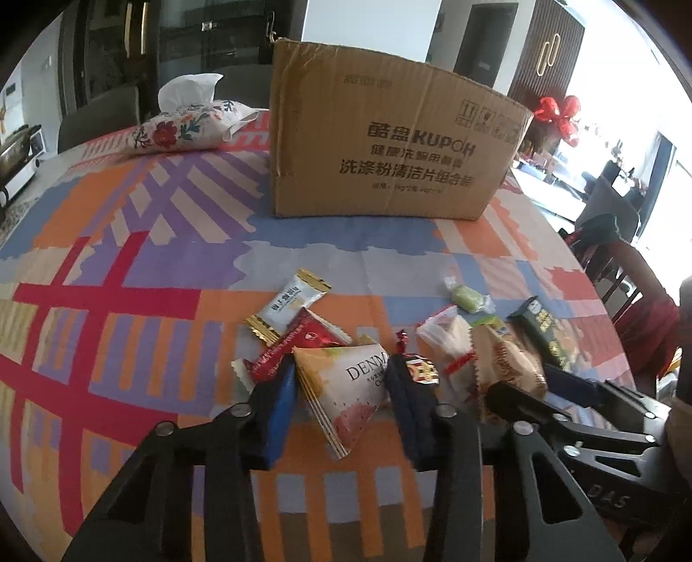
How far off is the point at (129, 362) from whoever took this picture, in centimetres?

12cm.

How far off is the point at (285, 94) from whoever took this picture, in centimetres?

13cm.

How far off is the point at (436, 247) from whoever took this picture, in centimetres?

23cm.

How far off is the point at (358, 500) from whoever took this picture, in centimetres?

10cm.

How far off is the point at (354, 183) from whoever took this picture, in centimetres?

21cm.

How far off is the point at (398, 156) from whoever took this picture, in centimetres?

19cm.

